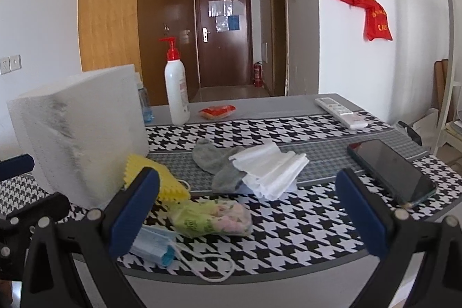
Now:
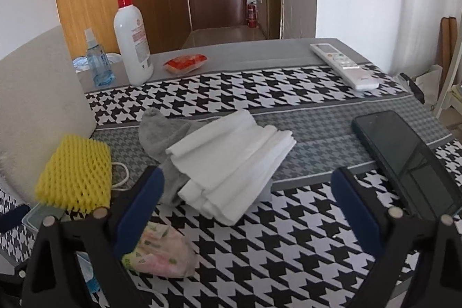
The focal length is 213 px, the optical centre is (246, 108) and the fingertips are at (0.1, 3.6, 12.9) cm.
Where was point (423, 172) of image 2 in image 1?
[402, 174]
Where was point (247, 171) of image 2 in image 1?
[281, 172]
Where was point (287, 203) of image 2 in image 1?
[307, 193]
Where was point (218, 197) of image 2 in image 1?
[266, 184]
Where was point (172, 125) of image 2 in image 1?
[219, 151]
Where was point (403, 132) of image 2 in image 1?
[386, 152]
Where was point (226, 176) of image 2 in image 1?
[269, 173]
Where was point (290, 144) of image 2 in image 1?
[305, 161]
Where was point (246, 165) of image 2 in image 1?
[280, 169]
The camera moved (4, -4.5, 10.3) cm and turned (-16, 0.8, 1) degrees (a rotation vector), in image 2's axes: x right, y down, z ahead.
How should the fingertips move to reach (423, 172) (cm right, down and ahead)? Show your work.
Same point in image 1: (402, 174)
Lens distortion: large, but it mostly cancels out here
Without the rotation = (402, 174) rotated by (16, -0.8, -1) degrees = (392, 110)
Disparity in y = 110 − 172 = -62 px
Pixels from centre = 110 − 108 = 2 px
Depth = (focal length × move down − pixels from centre × move ahead) ÷ disparity = (213 × (-4.5) − 2 × 10.3) ÷ (-62) = (-958.5 − 20.6) ÷ (-62) = -979.1 ÷ (-62) = 15.8 cm
Right of the camera ≈ 18.7 cm
Down from the camera ≈ 6.8 cm
From the fingertips = (right, down, depth) − fingertips = (18.7, 6.8, 15.8) − (0.1, 3.6, 12.9) = (18.6, 3.2, 2.9) cm
Would the fingertips close on that exact spot? no
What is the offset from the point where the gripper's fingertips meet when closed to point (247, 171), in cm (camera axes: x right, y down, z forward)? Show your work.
Same point in image 1: (281, 172)
Lens distortion: small
Without the rotation = (281, 172) rotated by (16, -0.8, -1) degrees = (277, 110)
Disparity in y = 110 − 171 = -61 px
Pixels from centre = 110 − 108 = 2 px
Depth = (focal length × move down − pixels from centre × move ahead) ÷ disparity = (213 × (-4.5) − 2 × 10.3) ÷ (-61) = (-958.5 − 20.6) ÷ (-61) = -979.1 ÷ (-61) = 16.1 cm
Right of the camera ≈ 0.0 cm
Down from the camera ≈ 5.0 cm
From the fingertips = (right, down, depth) − fingertips = (0.0, 5.0, 16.1) − (0.1, 3.6, 12.9) = (-0.1, 1.4, 3.2) cm
Would the fingertips close on that exact spot? no
